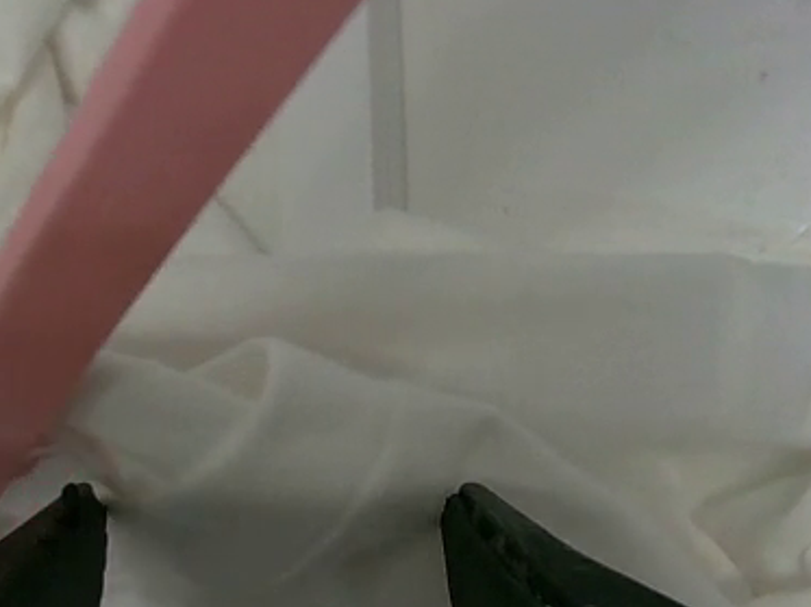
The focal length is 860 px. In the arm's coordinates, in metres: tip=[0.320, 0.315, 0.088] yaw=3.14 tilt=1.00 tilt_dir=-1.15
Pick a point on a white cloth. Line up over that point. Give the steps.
White cloth: pixel (296, 473)
Spot straight below the gripper: (272, 503)
Offset right in the picture ≈ 0.005 m
Offset up in the picture ≈ 0.005 m
Picture right, in the arm's axes = (cos(yaw), sin(yaw)) = (cos(3.14), sin(3.14)) = (-1.000, 0.002)
Picture up, in the arm's axes = (-sin(yaw), cos(yaw)) = (-0.002, -1.000)
Move = offset right * picture right + offset up * picture up = 0.005 * (-1.000, 0.002) + 0.005 * (-0.002, -1.000) = (-0.005, -0.005) m
Target = tip + move = (0.320, 0.315) + (-0.005, -0.005) = (0.315, 0.310) m
Length of the move = sqrt((-0.005)^2 + (-0.005)^2) = 0.007 m
Lined up before the move (within 0.02 m)? 0.007 < 0.02, so yes
